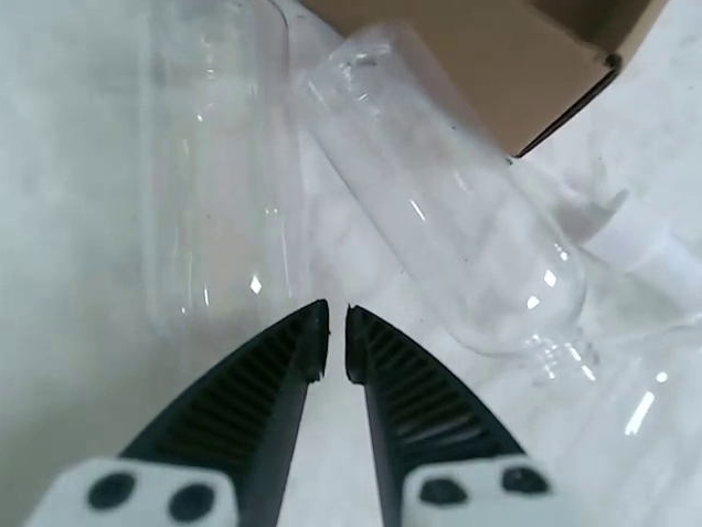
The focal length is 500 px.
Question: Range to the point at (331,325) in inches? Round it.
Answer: Roughly 6 inches from the viewpoint.

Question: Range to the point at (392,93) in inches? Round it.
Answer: Roughly 7 inches from the viewpoint.

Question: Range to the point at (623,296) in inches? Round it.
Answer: Roughly 7 inches from the viewpoint.

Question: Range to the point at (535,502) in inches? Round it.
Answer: Roughly 3 inches from the viewpoint.

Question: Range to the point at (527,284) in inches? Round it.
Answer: Roughly 7 inches from the viewpoint.

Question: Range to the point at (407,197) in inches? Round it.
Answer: Roughly 7 inches from the viewpoint.

